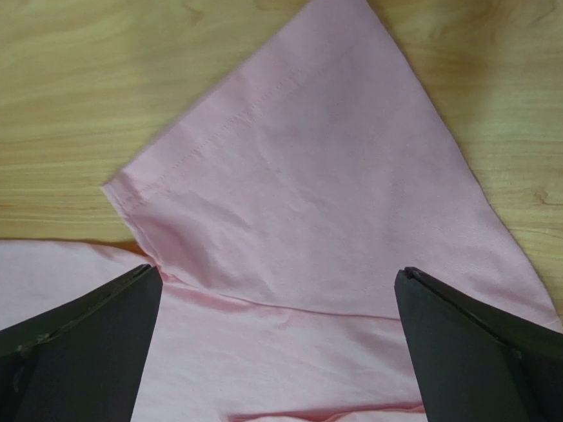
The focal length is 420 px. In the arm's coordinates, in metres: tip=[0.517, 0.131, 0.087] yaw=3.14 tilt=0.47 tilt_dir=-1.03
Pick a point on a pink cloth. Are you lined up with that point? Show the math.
Pink cloth: at (300, 191)
Going straight down, the gripper lands at: (312, 197)
Offset right in the picture ~ -0.006 m
Offset up in the picture ~ 0.003 m
Picture right, in the arm's axes = (cos(yaw), sin(yaw)) = (cos(3.14), sin(3.14)) = (-1.000, 0.002)
Picture up, in the arm's axes = (-sin(yaw), cos(yaw)) = (-0.002, -1.000)
Move = offset right * picture right + offset up * picture up = -0.006 * (-1.000, 0.002) + 0.003 * (-0.002, -1.000) = (0.006, -0.003) m
New position = tip + move = (0.517, 0.131) + (0.006, -0.003) = (0.523, 0.128) m
Distance to move = sqrt(0.006**2 + (-0.003)**2) = 0.007 m
Lined up (within 0.02 m)? 0.007 < 0.02, so yes
